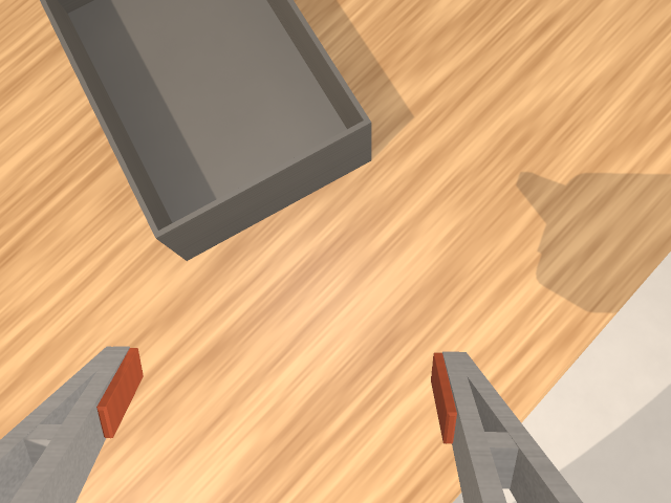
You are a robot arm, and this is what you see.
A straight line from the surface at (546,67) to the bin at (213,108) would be 225 millimeters long.
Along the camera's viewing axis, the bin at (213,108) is 380 millimeters out.
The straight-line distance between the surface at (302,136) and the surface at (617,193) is 202 millimeters.
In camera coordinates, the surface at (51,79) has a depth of 398 millimeters.
